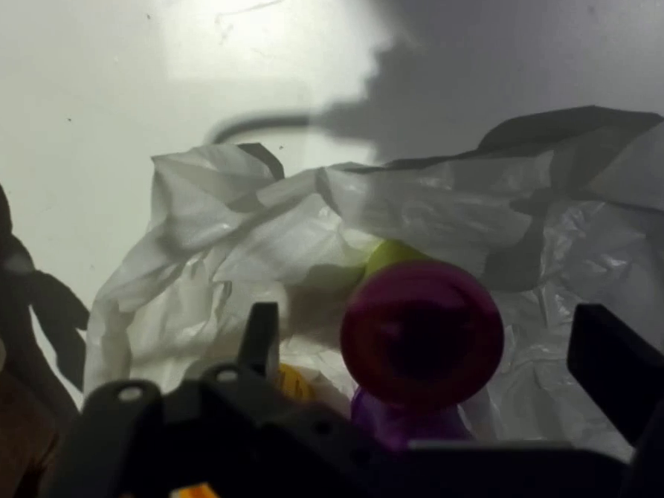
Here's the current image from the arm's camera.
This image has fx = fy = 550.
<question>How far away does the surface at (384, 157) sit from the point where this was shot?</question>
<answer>210 millimetres from the camera.</answer>
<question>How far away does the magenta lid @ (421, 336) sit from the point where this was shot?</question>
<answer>169 millimetres from the camera.</answer>
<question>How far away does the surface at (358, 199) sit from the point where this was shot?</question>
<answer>173 millimetres from the camera.</answer>
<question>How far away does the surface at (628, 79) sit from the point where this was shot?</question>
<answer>195 millimetres from the camera.</answer>
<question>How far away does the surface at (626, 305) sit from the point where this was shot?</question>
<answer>212 millimetres from the camera.</answer>
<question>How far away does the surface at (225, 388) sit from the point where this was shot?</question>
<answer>110 millimetres from the camera.</answer>
